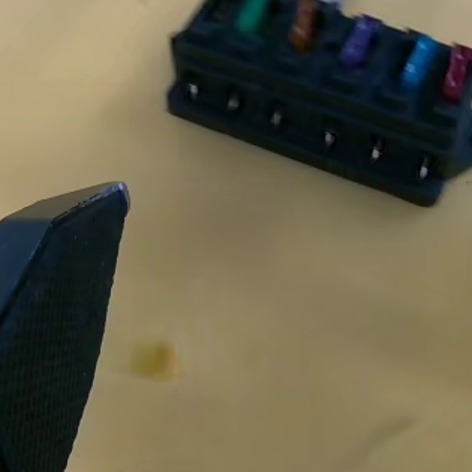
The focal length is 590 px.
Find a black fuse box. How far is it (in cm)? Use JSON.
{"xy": [396, 135], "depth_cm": 17.1}
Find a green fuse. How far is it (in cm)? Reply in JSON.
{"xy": [255, 6], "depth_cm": 18.0}
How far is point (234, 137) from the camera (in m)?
0.190
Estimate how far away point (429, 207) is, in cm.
18.1
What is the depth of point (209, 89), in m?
0.185
